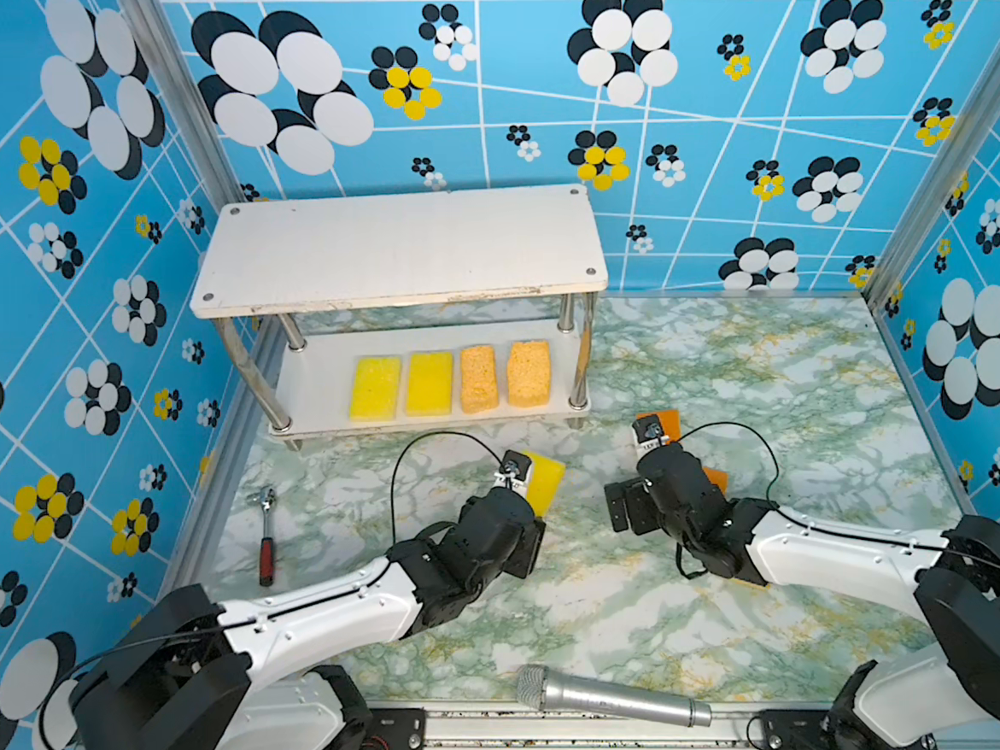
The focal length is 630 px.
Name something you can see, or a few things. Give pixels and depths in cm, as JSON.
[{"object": "yellow sponge", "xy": [429, 373], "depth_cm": 101.7}]
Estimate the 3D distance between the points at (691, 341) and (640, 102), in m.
0.429
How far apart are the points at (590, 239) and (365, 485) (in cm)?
51.5
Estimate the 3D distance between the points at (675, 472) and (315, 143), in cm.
77.0
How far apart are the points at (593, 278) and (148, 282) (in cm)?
62.8
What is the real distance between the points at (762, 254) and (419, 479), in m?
0.759
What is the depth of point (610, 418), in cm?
104.5
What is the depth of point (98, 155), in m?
0.779
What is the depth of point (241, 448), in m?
1.040
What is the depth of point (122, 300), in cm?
83.5
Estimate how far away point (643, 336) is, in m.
1.163
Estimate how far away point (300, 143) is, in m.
1.017
